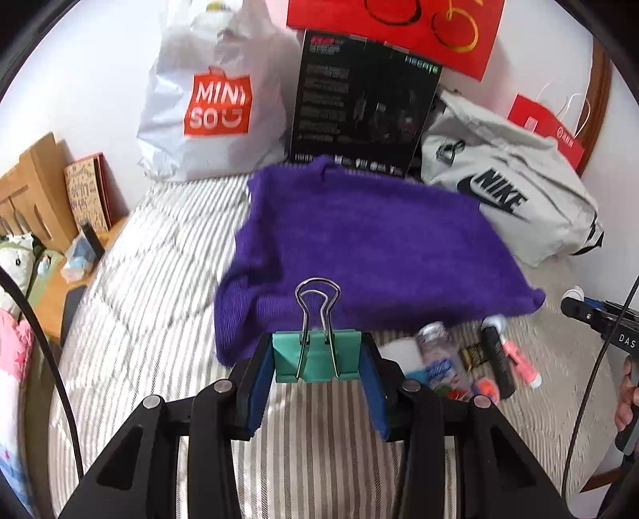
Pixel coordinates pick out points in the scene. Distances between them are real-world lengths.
**Question:** Distance of point (119, 355) relative to point (464, 119)? Answer in a sentence.
**Answer:** The real-world distance between point (464, 119) and point (119, 355) is approximately 51.9 cm.

**Question:** I need the depth offset of point (157, 271) relative to point (113, 324), please. Answer in a sentence.
**Answer:** The range offset of point (157, 271) beyond point (113, 324) is 4.5 cm.

**Question:** Is point (119, 355) further away from the camera than point (342, 260)? Answer yes or no.
**Answer:** No

**Question:** what depth is point (464, 119) at
Answer in a sentence.
**Answer:** Looking through the camera, point (464, 119) is about 26.6 cm away.

**Question:** Which one is less deep in the scene, point (221, 292) or point (300, 252)? Answer in a sentence.
**Answer:** Of point (221, 292) and point (300, 252), the camera is closer to point (221, 292).

